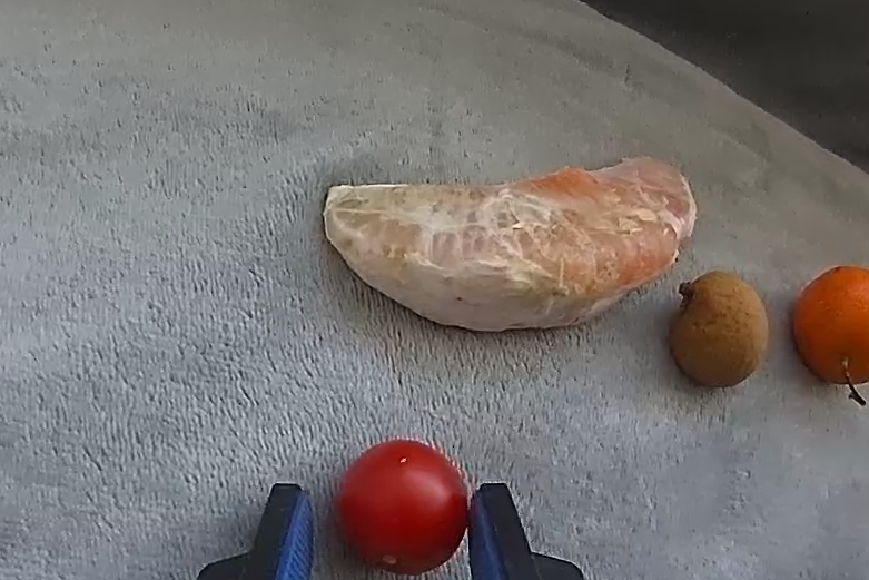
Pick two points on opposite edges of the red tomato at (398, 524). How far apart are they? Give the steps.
True size ≈ 2.4 cm
Edges: (394, 573), (406, 440)
Size in the image = √((406 − 394)² + (573 − 440)²) = 134 px
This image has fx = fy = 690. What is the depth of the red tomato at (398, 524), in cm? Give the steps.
Depth = focal length × true size ÷ size in the image = 690 × 2.4 ÷ 134 = 12.4 cm
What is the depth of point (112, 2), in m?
0.165
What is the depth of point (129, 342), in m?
0.131
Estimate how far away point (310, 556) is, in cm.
11.8
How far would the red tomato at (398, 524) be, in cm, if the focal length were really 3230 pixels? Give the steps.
Depth = focal length × true size ÷ size in the image = 3230 × 2.4 ÷ 134 = 57.9 cm
